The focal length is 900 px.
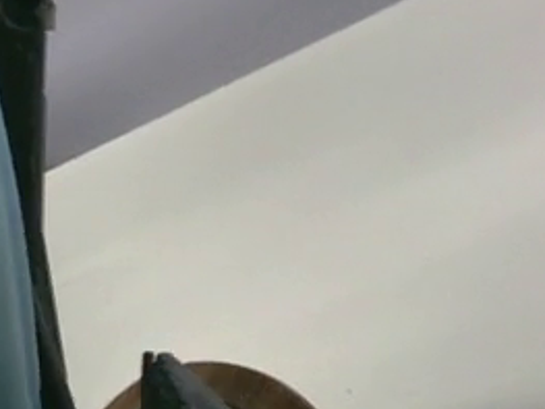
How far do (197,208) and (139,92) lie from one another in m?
0.16

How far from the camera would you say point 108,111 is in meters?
0.69

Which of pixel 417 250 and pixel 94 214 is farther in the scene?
pixel 94 214

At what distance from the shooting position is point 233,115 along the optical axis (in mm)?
613

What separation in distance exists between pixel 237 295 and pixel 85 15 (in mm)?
251

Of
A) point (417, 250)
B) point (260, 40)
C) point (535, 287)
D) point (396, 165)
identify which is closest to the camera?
point (535, 287)

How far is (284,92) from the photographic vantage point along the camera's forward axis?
1.996 ft

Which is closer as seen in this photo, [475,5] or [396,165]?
[396,165]

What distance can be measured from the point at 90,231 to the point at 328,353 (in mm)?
198

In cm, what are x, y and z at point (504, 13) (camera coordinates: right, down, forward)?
(13.1, -11.2, 58.6)

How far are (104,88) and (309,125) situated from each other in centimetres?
18.0

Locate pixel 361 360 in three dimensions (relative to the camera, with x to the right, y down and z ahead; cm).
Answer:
(4.1, 7.6, 45.4)

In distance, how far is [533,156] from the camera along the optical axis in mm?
506

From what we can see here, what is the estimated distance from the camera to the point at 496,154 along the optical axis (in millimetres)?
515

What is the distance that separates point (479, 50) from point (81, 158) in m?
0.27

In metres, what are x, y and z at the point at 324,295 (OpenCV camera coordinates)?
(0.025, 0.048, 0.487)

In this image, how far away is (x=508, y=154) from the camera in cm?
51.2

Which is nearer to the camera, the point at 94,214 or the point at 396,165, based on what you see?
the point at 396,165

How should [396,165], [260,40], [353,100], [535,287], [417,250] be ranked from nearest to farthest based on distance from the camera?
[535,287] < [417,250] < [396,165] < [353,100] < [260,40]

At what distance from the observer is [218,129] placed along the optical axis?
1.989 ft

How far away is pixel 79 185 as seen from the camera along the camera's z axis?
621mm

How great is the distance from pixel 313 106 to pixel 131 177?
0.415ft

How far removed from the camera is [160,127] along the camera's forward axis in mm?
632
